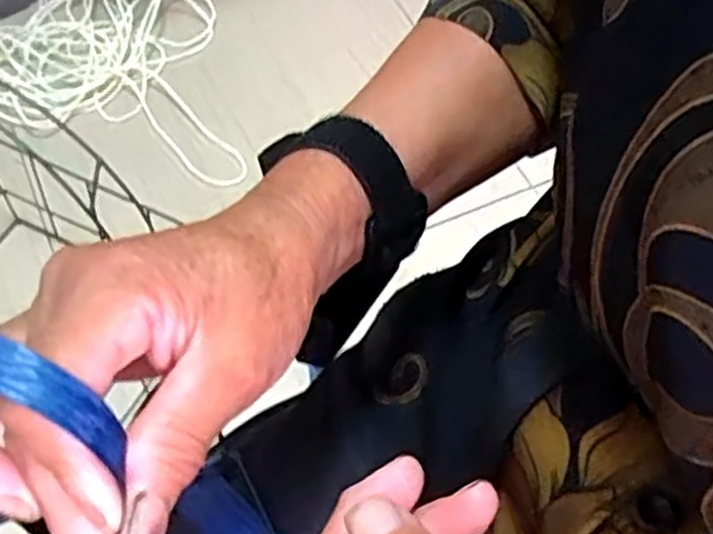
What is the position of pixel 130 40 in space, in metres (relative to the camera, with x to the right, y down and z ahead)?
(-0.342, -0.343, 1.180)

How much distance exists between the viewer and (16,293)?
1.023 m

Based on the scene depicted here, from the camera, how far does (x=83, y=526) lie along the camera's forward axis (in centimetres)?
21.1

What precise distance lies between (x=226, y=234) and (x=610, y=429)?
14.3 cm

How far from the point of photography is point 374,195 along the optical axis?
0.301 m

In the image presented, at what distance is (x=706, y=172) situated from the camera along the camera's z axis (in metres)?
0.184

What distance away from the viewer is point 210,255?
0.234 m

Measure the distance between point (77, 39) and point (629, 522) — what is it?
1163 millimetres

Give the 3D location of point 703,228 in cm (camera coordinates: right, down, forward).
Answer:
(8.3, -0.9, 18.6)

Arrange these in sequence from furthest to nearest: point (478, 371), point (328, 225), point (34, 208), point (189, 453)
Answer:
point (34, 208)
point (478, 371)
point (328, 225)
point (189, 453)

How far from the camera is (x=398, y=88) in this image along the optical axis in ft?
1.040

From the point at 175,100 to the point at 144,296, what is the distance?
39.46 inches

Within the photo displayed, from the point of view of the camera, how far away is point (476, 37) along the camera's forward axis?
1.077ft

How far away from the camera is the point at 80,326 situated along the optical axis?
0.658 feet

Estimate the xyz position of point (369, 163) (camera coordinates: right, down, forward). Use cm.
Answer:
(0.5, -4.0, 29.8)

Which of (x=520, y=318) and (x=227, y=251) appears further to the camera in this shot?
(x=520, y=318)

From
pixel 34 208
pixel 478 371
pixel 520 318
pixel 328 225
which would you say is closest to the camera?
pixel 328 225

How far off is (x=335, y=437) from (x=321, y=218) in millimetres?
149

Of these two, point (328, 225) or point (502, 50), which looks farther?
point (502, 50)

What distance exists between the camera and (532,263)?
1.137 ft

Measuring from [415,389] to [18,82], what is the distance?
100.3cm

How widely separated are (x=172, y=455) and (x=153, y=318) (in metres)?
0.040

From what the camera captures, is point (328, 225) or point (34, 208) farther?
point (34, 208)
